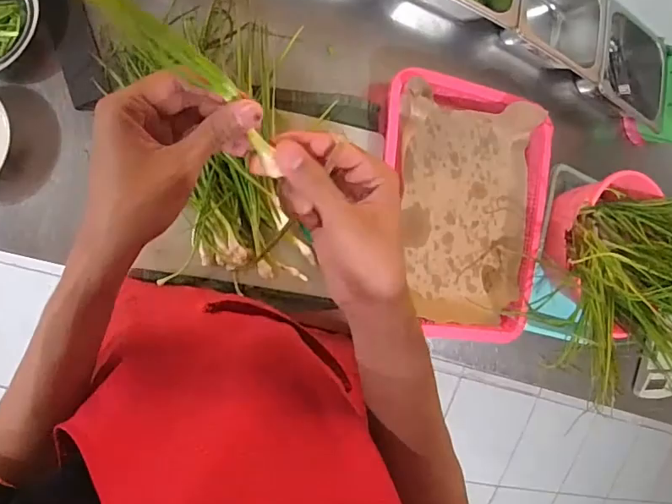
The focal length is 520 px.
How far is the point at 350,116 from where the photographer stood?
2.238 feet

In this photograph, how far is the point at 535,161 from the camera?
72.6 cm

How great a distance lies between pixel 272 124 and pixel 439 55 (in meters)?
0.294

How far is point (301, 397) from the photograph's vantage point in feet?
1.229

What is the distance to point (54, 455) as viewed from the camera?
12.45 inches

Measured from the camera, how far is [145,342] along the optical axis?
0.375 metres

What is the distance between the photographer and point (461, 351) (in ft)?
2.587

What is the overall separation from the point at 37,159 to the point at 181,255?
0.242 metres

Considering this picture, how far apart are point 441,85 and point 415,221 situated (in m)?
0.191

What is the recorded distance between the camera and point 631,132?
2.703 ft

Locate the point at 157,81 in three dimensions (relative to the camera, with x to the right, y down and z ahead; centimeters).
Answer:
(-10.5, -10.9, 30.0)

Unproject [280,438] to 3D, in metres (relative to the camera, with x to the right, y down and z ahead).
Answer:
(-0.034, 0.121, 0.323)

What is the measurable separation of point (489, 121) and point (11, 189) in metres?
0.672

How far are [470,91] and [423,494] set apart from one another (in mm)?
512

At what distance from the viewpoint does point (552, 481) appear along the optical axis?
2084 mm

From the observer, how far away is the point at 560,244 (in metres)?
0.712

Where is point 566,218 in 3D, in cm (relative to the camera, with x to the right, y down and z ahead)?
(34.1, -6.0, 71.5)
